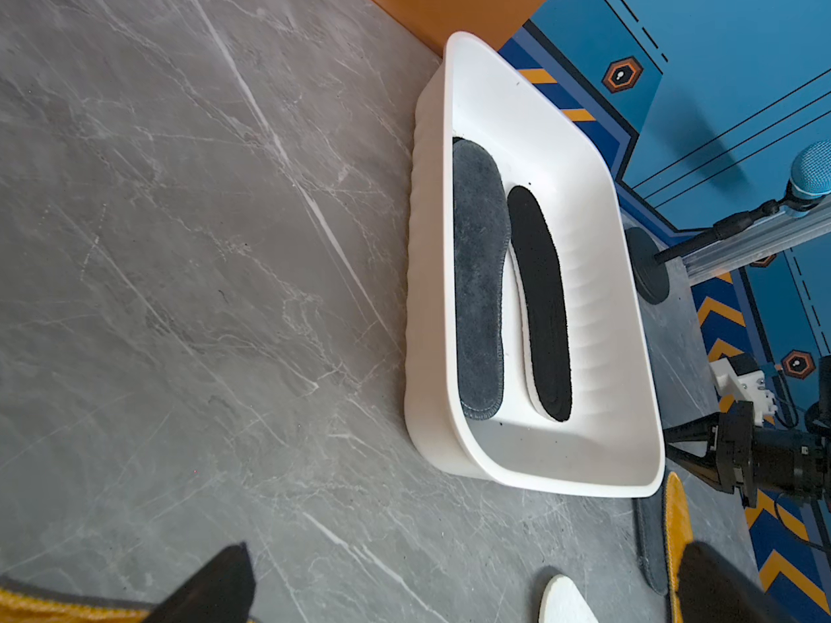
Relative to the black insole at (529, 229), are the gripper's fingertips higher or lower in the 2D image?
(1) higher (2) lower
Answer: 2
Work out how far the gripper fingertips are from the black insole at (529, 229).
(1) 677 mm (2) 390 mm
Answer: 2
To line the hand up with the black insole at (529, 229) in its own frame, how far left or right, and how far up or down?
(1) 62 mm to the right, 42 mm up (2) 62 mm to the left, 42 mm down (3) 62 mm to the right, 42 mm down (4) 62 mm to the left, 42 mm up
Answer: 3
